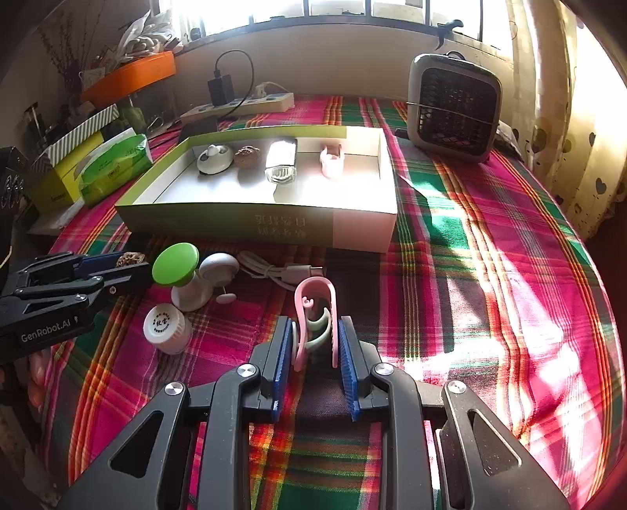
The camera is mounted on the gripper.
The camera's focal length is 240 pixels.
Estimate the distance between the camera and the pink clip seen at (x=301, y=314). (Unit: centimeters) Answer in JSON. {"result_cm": 11.6}
